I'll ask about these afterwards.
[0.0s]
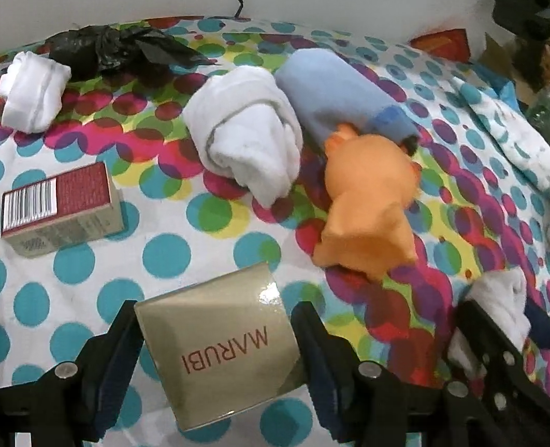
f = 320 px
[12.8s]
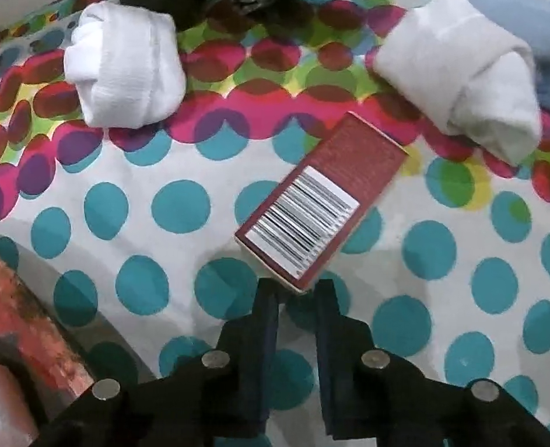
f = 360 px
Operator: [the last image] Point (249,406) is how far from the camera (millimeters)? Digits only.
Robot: 69
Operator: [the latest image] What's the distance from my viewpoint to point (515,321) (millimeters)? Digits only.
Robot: 126
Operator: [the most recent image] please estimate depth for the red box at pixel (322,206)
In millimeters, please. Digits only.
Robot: 113
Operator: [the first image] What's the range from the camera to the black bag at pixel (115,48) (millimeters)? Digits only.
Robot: 165
